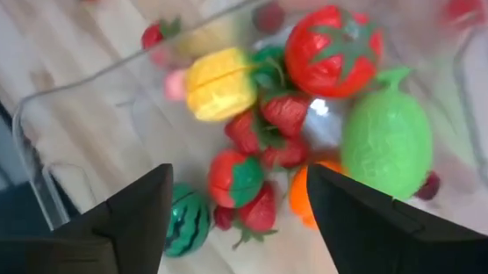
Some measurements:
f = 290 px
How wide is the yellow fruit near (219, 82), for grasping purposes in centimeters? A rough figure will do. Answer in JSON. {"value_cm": 6}
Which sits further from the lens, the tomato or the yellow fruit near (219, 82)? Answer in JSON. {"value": "yellow fruit"}
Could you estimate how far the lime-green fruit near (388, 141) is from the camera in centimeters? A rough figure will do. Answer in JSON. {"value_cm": 16}
